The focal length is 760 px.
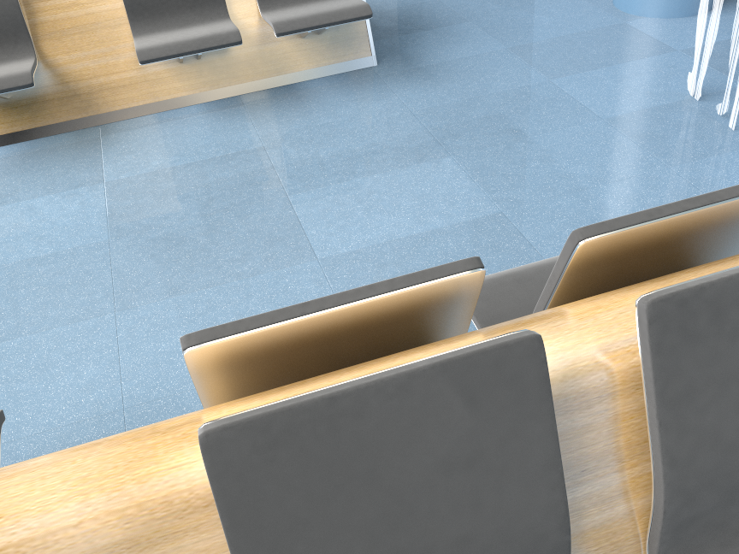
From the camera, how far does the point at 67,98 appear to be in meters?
3.82

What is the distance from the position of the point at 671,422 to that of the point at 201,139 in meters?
2.94

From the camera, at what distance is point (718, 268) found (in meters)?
1.31

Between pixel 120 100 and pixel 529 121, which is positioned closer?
pixel 529 121

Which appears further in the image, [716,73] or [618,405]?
[716,73]

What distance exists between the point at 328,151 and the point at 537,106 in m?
1.02

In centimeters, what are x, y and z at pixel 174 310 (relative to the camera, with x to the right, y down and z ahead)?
(-68, 12, 262)

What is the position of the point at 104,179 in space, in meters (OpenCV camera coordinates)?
(-1.20, -0.44, 3.42)

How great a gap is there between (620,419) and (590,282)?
279 mm

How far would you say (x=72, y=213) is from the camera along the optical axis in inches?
126

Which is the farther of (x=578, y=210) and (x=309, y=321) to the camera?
(x=578, y=210)

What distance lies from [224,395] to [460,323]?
0.43m

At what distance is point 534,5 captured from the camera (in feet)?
15.4

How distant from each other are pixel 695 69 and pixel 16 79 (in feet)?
10.1

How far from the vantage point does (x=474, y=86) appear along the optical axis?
3.85 meters

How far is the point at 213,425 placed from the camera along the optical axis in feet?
3.22

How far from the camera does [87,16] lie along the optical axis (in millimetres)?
3746

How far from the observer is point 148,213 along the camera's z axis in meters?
3.15

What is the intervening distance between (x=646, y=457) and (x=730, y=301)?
0.97 ft

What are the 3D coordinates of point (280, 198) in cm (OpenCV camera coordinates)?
(-37, -32, 315)

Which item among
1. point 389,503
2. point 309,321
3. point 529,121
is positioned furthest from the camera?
point 529,121

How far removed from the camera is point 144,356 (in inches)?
96.2

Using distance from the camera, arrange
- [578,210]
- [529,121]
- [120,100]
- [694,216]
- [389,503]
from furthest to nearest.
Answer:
[120,100], [529,121], [578,210], [694,216], [389,503]
